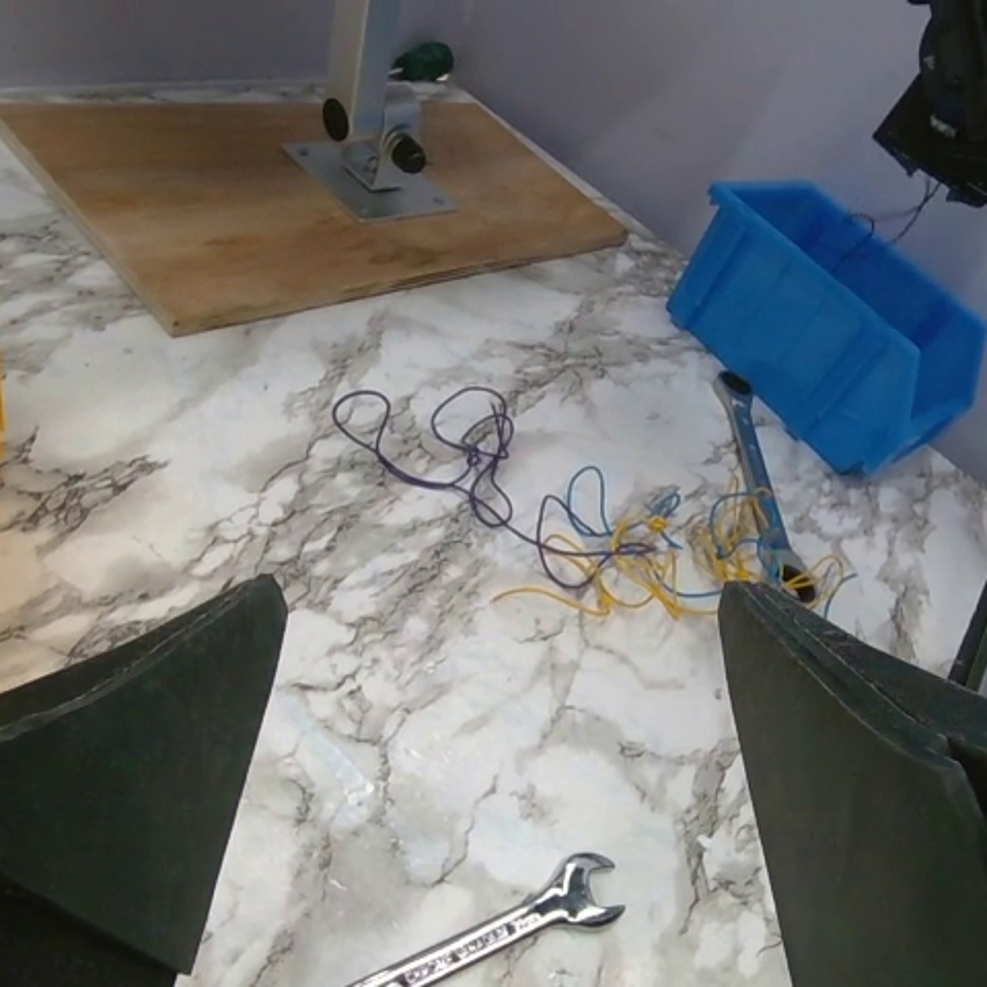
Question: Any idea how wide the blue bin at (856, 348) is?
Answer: Best guess: 24.1 cm.

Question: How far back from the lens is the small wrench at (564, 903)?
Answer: Maybe 31.7 cm.

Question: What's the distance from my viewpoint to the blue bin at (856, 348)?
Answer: Roughly 57.2 cm from the viewpoint.

